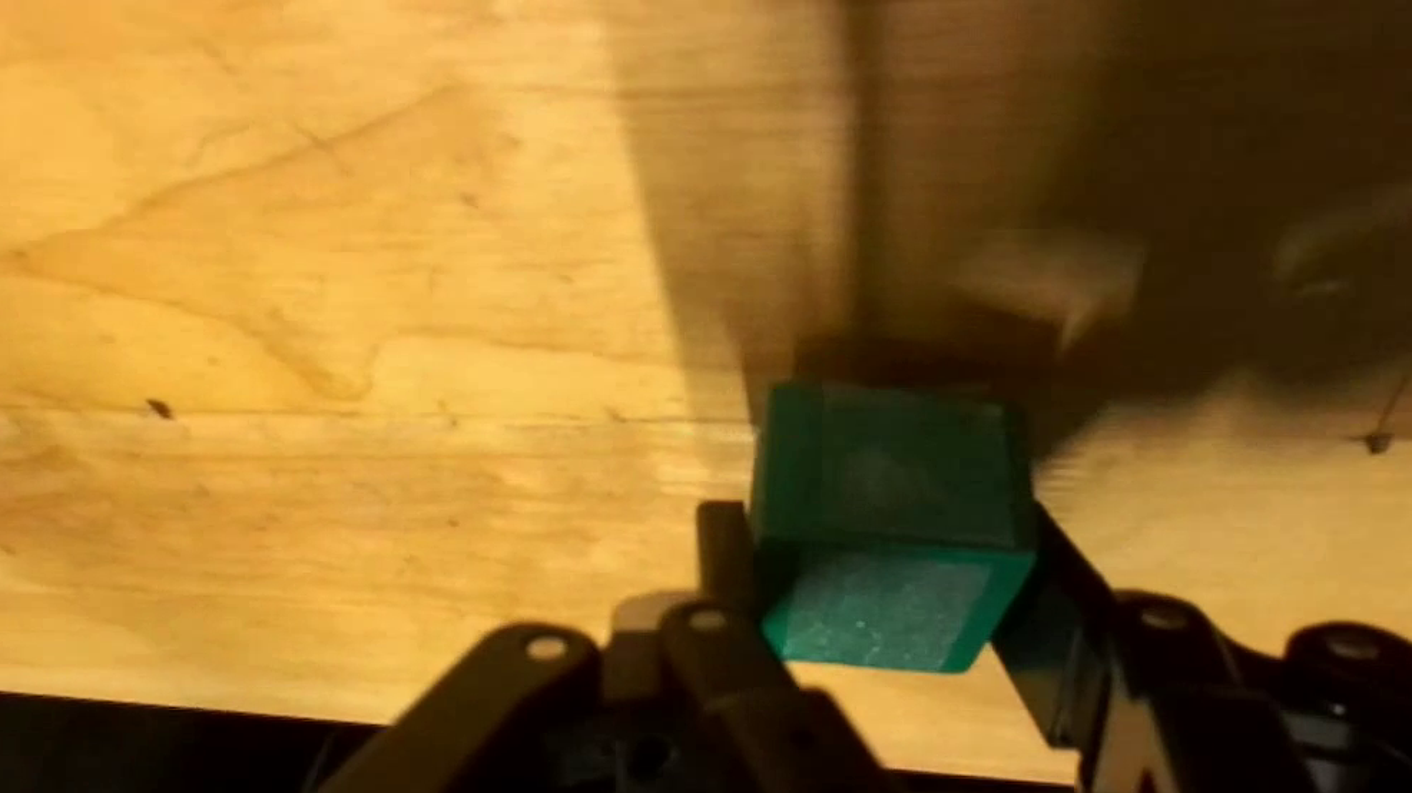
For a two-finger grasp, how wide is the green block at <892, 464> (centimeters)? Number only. 3.9
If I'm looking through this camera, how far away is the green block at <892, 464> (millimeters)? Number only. 150
